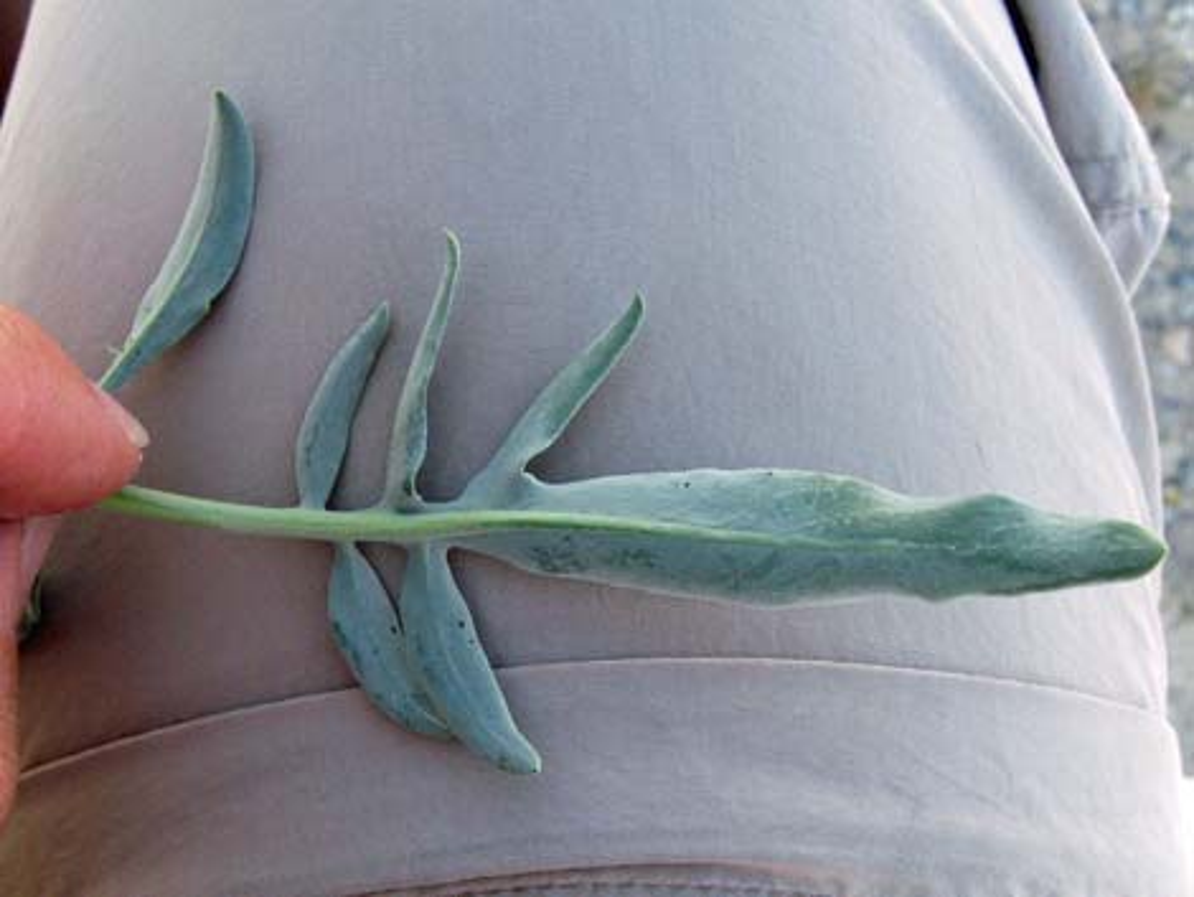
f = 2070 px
What would the blue-green leaf located at (804, 537) measure tip to tip? A rough figure will do.
9 cm.
bigger one? the plant specimen vs the leaf stem
The plant specimen.
Measured side to side, is the blue-green leaf located at (804, 537) larger than 3 cm?
No.
please estimate depth for the blue-green leaf located at (804, 537)
A rough figure will do.
25 cm.
At what distance from the camera does the plant specimen appear? A rough figure will do.
26 cm.
